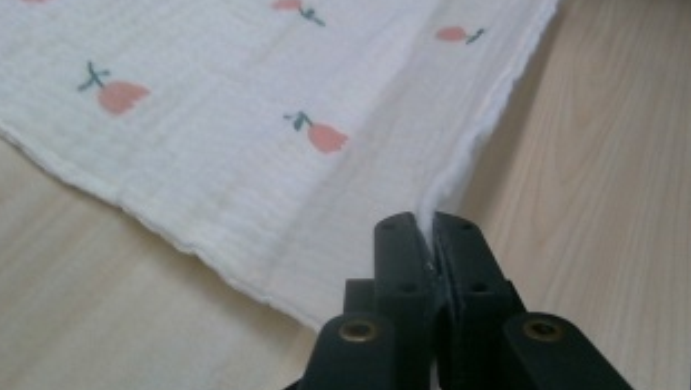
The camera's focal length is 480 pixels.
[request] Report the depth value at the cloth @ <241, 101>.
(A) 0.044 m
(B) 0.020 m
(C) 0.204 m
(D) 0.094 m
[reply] C
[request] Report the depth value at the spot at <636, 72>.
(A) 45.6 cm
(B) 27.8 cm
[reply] B
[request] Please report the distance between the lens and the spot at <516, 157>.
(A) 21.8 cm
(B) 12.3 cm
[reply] A
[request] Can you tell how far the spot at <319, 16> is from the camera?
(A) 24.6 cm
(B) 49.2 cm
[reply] A
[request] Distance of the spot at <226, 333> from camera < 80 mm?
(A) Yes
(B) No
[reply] B
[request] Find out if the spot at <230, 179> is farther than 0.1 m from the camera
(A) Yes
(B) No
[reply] A
